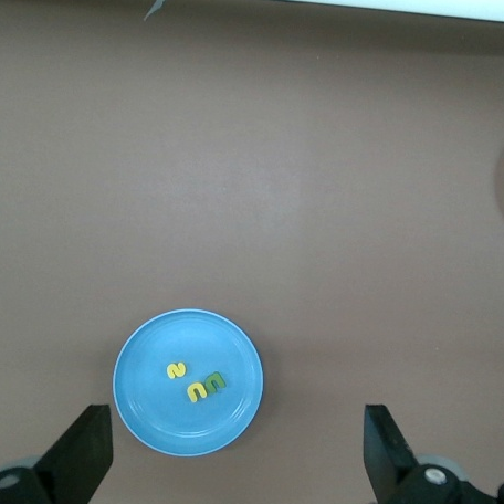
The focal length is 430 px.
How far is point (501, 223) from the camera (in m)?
0.633
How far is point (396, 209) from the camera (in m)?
0.619
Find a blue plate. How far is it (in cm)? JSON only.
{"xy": [158, 411], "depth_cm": 58.3}
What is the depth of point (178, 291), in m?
0.593
